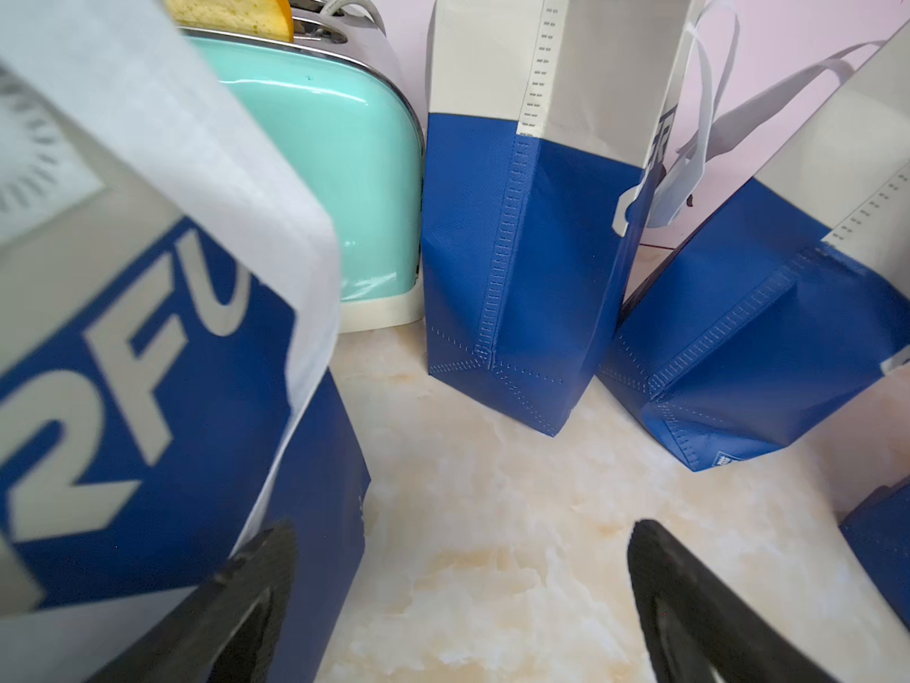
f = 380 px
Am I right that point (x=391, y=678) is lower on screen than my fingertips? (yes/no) Yes.
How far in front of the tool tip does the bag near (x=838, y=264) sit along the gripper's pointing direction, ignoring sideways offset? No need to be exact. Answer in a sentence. The approach-axis offset between the TCP and the bag near (x=838, y=264) is 12 cm.
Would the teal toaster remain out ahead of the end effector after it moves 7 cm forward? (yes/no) Yes.
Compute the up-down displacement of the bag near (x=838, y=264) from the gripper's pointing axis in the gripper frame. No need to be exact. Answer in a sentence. In the wrist view, the vertical jog that puts the tool tip in line with the bag near (x=838, y=264) is 3 cm up.
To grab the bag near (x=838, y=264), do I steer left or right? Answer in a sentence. To line up with the bag near (x=838, y=264), the gripper must shift right.
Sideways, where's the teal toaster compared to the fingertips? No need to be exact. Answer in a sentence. The left/right gap between the gripper fingers and the teal toaster measures 7 cm left.
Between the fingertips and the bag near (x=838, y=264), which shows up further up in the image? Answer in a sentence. The bag near (x=838, y=264) is further up in the image.
